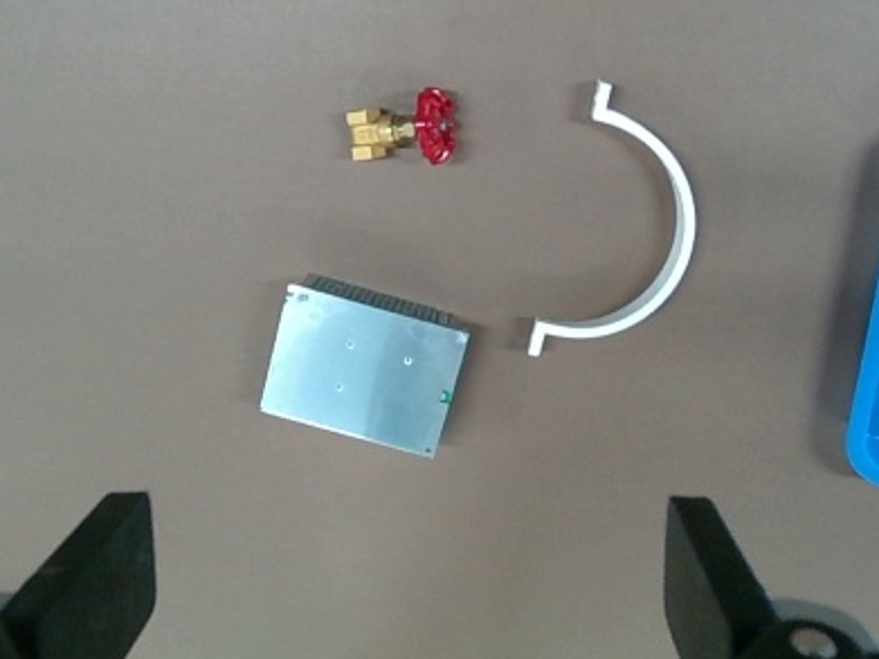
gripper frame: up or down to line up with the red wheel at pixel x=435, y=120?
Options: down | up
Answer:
up
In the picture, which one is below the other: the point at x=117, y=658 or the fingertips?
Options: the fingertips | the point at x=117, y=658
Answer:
the point at x=117, y=658
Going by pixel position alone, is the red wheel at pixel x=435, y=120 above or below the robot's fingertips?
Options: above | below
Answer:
above
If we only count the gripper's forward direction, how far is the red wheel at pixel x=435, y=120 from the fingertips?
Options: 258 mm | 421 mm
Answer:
421 mm
